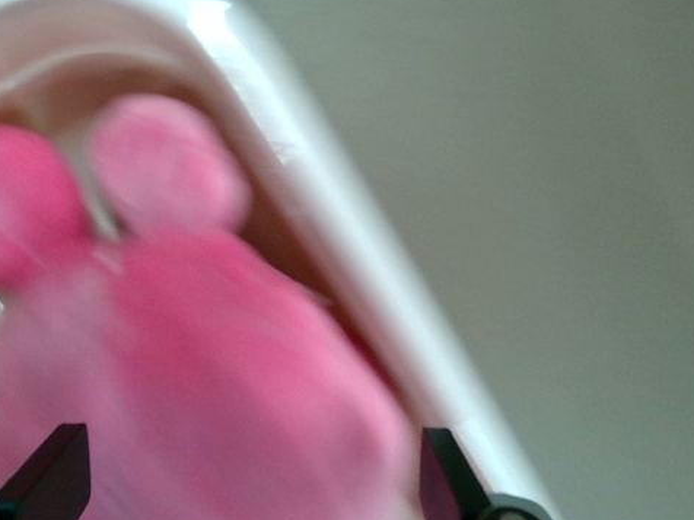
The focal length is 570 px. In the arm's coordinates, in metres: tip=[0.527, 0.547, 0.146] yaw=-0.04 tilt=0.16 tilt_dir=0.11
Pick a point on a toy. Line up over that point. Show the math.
Toy: pixel (251, 446)
Going straight down, the gripper lands at: (252, 404)
Error right in the picture: about 0.000 m
Error up in the picture: about -0.014 m
Picture right, in the arm's axes = (cos(yaw), sin(yaw)) = (cos(-0.04), sin(-0.04)) = (0.999, -0.040)
Picture up, in the arm's axes = (-sin(yaw), cos(yaw)) = (0.040, 0.999)
Move = error right * picture right + error up * picture up = 0.000 * (0.999, -0.040) + (-0.014) * (0.040, 0.999) = (-0.001, -0.014) m
New position = tip + move = (0.527, 0.547) + (-0.001, -0.014) = (0.526, 0.533) m
Length of the move = sqrt((-0.001)^2 + (-0.014)^2) = 0.014 m
Lined up before moving (within 0.02 m)? 0.014 < 0.02, so yes
